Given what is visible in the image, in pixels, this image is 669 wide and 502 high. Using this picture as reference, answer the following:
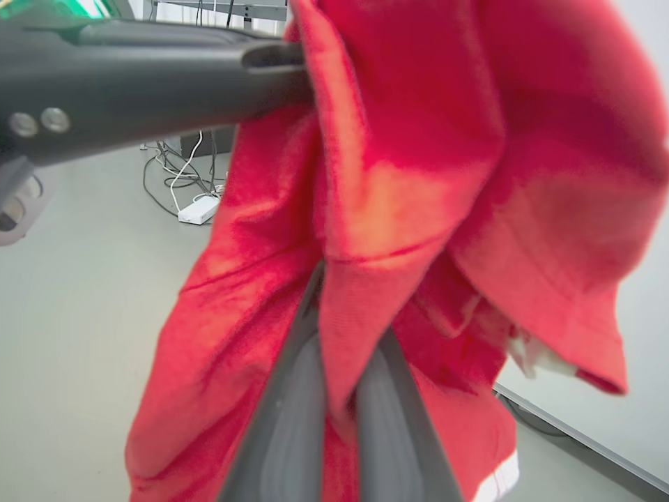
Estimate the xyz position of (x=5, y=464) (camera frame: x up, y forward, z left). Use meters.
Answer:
(-0.338, 0.517, 0.522)

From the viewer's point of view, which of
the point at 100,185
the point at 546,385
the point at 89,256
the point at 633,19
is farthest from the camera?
the point at 100,185

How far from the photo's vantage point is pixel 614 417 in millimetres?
553

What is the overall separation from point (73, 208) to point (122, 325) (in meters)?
0.711

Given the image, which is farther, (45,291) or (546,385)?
(45,291)

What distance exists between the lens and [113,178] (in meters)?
1.485

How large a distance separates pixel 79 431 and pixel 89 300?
0.373m

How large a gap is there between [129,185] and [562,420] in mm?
1649

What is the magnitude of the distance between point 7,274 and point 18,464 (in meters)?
0.595

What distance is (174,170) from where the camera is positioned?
1.637 meters

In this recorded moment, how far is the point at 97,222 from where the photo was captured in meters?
1.171

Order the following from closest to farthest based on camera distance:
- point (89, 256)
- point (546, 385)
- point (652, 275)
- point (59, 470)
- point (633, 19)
point (633, 19), point (652, 275), point (59, 470), point (546, 385), point (89, 256)

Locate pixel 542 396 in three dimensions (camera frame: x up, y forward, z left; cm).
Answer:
(-27.7, 62.8, -39.5)

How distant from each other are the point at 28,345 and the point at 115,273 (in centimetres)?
27.7

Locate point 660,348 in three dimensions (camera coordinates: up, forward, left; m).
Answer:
(-0.149, 0.483, -0.494)

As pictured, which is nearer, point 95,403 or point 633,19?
point 633,19

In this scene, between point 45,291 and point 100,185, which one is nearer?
point 45,291

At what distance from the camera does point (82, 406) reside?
616 mm

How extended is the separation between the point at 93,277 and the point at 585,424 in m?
1.183

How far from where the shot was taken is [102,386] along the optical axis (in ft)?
2.158

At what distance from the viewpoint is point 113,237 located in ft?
3.608

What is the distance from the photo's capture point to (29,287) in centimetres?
86.4

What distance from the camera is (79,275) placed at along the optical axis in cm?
92.3
